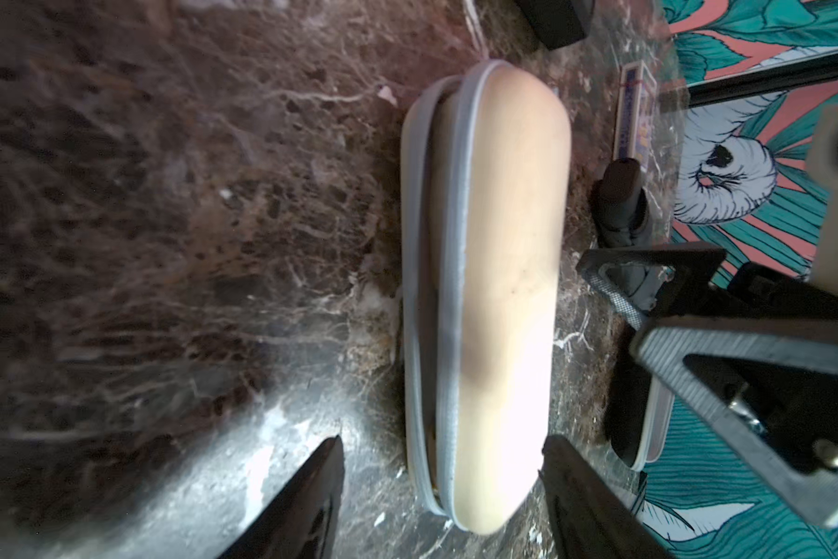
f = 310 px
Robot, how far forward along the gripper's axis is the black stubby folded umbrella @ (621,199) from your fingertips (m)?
0.194 m
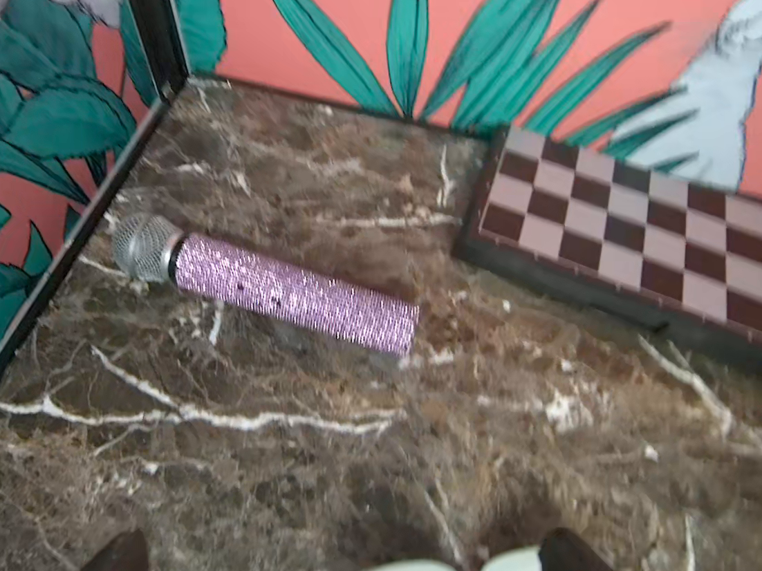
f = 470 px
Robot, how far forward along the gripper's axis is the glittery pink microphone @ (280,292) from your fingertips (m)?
0.240 m
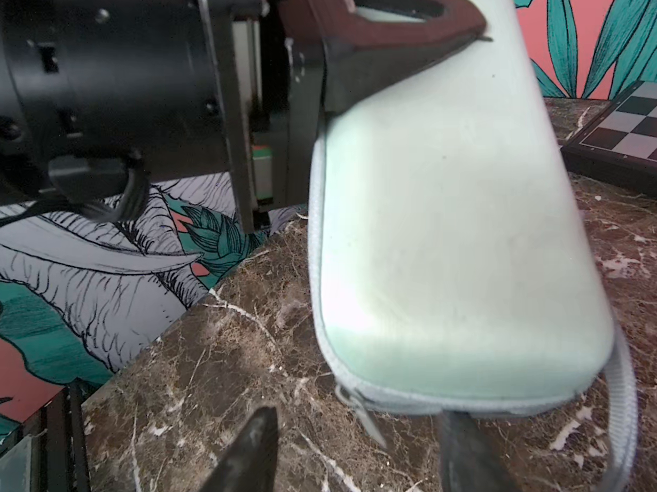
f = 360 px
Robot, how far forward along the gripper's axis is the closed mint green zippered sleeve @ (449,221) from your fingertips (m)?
0.024 m
